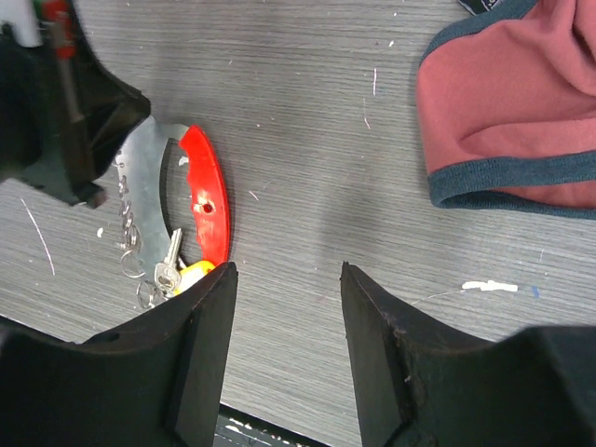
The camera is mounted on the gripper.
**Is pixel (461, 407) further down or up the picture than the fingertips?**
down

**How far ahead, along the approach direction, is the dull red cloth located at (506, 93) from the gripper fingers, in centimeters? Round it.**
11

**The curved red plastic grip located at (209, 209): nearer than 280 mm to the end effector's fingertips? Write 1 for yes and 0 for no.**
1

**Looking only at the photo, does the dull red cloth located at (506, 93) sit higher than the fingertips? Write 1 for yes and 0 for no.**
1

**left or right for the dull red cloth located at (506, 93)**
right

